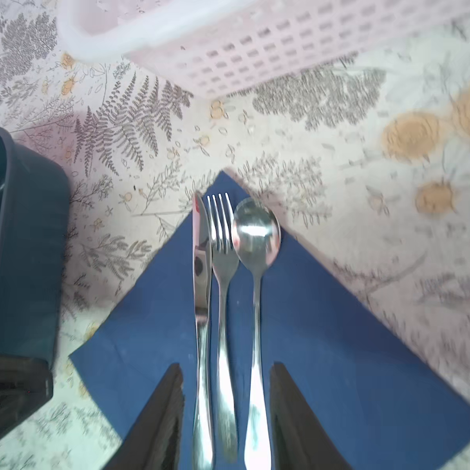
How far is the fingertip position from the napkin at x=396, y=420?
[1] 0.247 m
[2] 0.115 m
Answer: 2
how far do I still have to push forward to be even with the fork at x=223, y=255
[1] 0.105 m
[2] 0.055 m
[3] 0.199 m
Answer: 1
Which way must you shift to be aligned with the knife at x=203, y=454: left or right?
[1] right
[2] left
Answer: 2
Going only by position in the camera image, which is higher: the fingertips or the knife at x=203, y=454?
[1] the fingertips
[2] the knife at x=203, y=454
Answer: 1
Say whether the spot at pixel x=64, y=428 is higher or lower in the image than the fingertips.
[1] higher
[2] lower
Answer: 2
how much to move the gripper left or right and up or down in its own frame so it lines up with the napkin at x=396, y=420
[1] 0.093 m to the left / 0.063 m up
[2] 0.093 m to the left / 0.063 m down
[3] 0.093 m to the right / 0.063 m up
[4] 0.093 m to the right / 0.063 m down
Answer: 4
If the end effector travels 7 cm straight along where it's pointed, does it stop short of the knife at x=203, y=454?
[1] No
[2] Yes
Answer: 1
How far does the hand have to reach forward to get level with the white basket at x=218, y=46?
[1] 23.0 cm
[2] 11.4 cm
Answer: 2
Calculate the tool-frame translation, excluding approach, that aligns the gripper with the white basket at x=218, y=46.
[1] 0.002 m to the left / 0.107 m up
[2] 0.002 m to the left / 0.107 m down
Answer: 1
